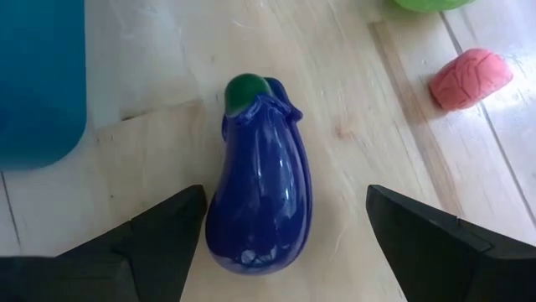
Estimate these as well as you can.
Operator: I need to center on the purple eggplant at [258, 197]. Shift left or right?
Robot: left
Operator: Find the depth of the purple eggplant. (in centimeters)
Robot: 8.5 cm
